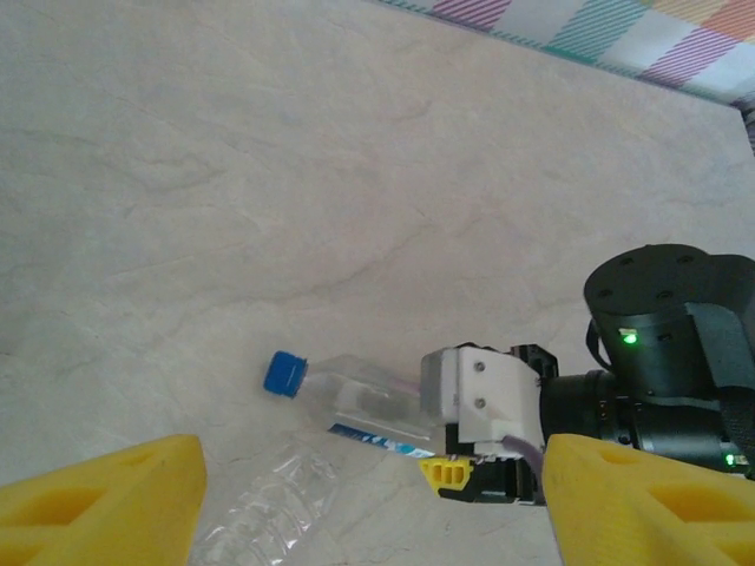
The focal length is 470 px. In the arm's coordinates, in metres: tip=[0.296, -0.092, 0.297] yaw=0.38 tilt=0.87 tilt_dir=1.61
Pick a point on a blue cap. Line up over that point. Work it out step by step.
Blue cap: pixel (284, 374)
Spot straight below the gripper: (231, 457)
Offset right in the image ≈ 0.027 m
Offset up in the image ≈ 0.055 m
Image right, in the arm's axes = (cos(yaw), sin(yaw)) = (cos(0.38), sin(0.38)) = (0.929, 0.371)
Image up, in the arm's axes = (-sin(yaw), cos(yaw)) = (-0.371, 0.929)
Move = offset right · image right + offset up · image up = 0.027 · (0.929, 0.371) + 0.055 · (-0.371, 0.929) = (0.005, 0.061) m
New position = tip + move = (0.296, -0.092) + (0.005, 0.061) = (0.301, -0.031) m
Length of the move = √(0.005² + 0.061²) = 0.061 m
Lined up before the move (within 0.02 m)? 0.061 ≥ 0.02, so no
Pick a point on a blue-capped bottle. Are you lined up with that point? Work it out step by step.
Blue-capped bottle: pixel (353, 401)
Spot straight below the gripper: (231, 457)
Offset right in the image ≈ 0.086 m
Offset up in the image ≈ 0.040 m
Image right, in the arm's axes = (cos(yaw), sin(yaw)) = (cos(0.38), sin(0.38)) = (0.929, 0.371)
Image up, in the arm's axes = (-sin(yaw), cos(yaw)) = (-0.371, 0.929)
Move = offset right · image right + offset up · image up = 0.086 · (0.929, 0.371) + 0.040 · (-0.371, 0.929) = (0.065, 0.069) m
New position = tip + move = (0.296, -0.092) + (0.065, 0.069) = (0.361, -0.023) m
Length of the move = √(0.065² + 0.069²) = 0.095 m
Lined up (within 0.02 m)? 0.095 ≥ 0.02, so no
